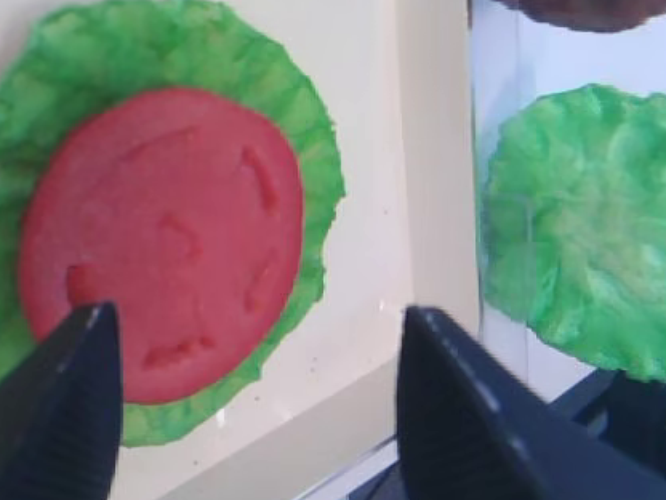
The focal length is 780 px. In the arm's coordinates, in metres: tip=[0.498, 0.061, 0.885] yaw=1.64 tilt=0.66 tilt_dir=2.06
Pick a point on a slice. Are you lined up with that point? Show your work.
Slice: at (164, 213)
Where the gripper would land if lowered straight down: (83, 252)
Offset right in the picture ~ 0.021 m
Offset up in the picture ~ 0.006 m
Picture right, in the arm's axes = (cos(yaw), sin(yaw)) = (cos(1.64), sin(1.64)) = (-0.069, 0.998)
Picture up, in the arm's axes = (-sin(yaw), cos(yaw)) = (-0.998, -0.069)
Move = offset right * picture right + offset up * picture up = 0.021 * (-0.069, 0.998) + 0.006 * (-0.998, -0.069) = (-0.007, 0.021) m
New position = tip + move = (0.498, 0.061) + (-0.007, 0.021) = (0.491, 0.082) m
Distance to move = sqrt((-0.007)**2 + 0.021**2) = 0.022 m
Lined up (within 0.02 m)? 0.022 >= 0.02, so no
